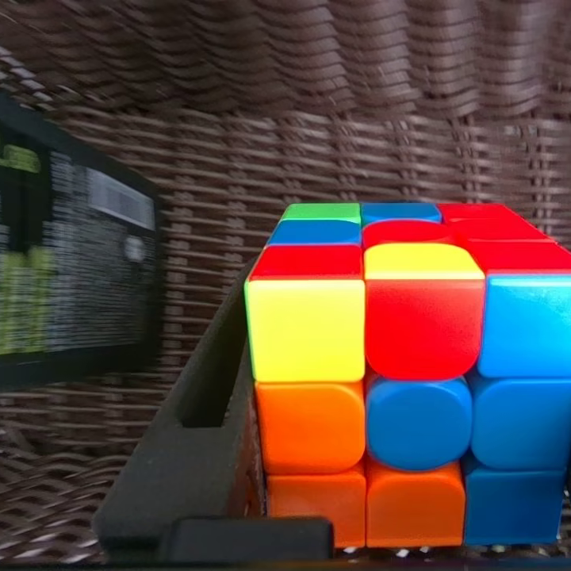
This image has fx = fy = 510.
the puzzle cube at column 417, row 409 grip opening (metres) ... 0.020
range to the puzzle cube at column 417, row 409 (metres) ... 0.094
